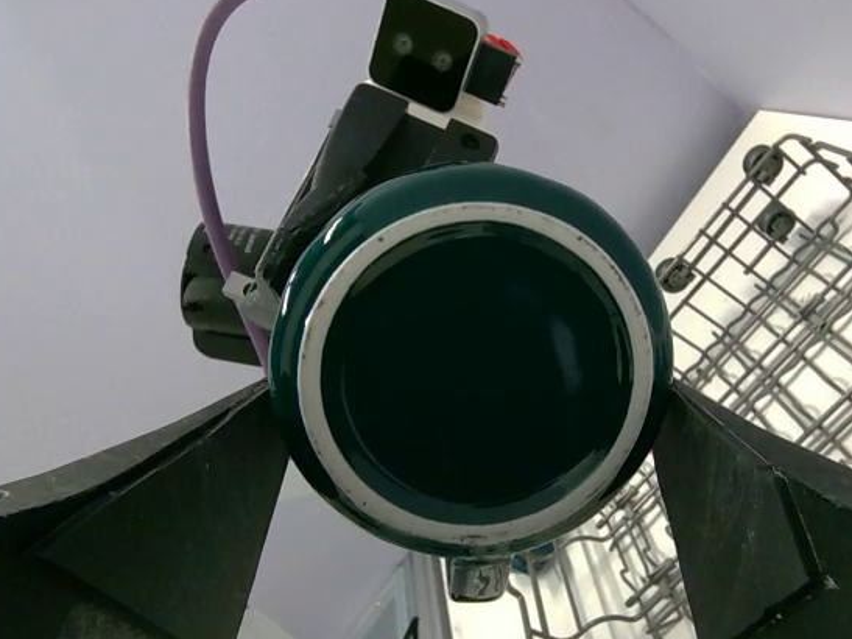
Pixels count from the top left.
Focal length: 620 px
How wide does the dark teal mug measure? Use meters. Answer: ~0.078 m
What distance separates the dish rack from the camera? Use meters. Answer: ~0.502 m
Could you estimate how far the dark teal mug is from the camera? Use meters. Answer: ~0.121 m
